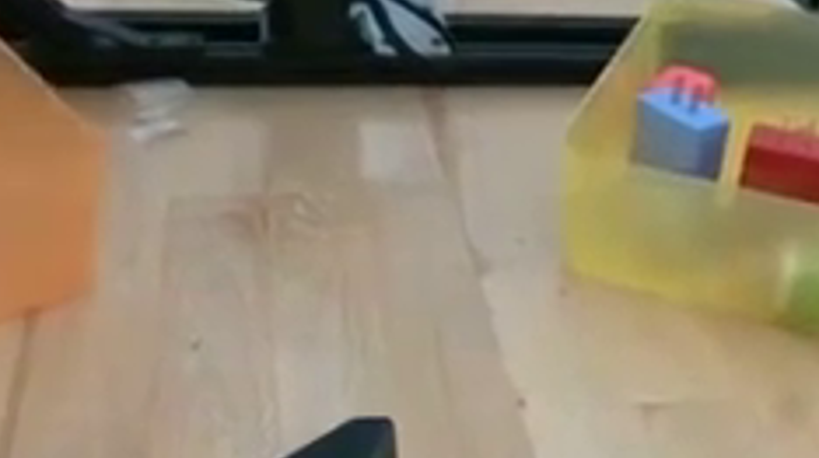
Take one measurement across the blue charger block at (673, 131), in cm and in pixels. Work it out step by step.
Physical size ≈ 4.5 cm
Edge pixels: (640, 123), (724, 144)
Size in the image = √((724 - 640)² + (144 - 123)²) = 87 px
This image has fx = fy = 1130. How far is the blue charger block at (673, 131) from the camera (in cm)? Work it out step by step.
Depth = focal length × physical size / size in the image = 1130 × 4.5 / 87 = 58.4 cm
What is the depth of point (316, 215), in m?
0.55
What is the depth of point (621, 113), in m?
0.59
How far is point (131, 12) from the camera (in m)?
0.70
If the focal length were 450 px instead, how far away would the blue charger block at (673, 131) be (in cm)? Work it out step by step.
Depth = focal length × physical size / size in the image = 450 × 4.5 / 87 = 23.3 cm
